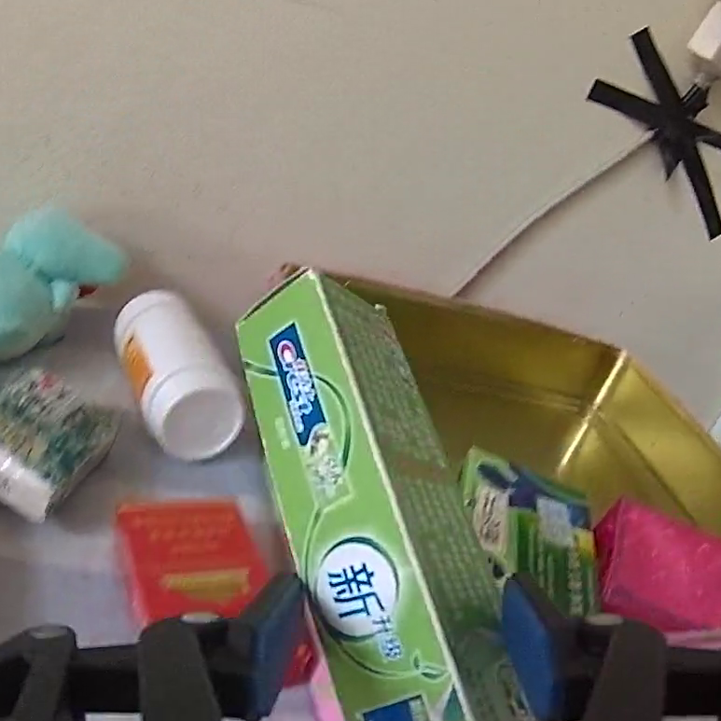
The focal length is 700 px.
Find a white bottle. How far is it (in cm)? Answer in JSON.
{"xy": [175, 378], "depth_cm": 32.9}
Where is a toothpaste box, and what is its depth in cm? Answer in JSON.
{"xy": [362, 517], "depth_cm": 13.9}
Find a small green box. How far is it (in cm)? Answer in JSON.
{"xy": [531, 517], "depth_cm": 36.7}
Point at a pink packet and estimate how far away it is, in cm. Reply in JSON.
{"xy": [670, 573], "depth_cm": 35.6}
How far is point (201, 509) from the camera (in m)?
0.29
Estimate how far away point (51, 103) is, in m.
0.36
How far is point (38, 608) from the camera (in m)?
0.24
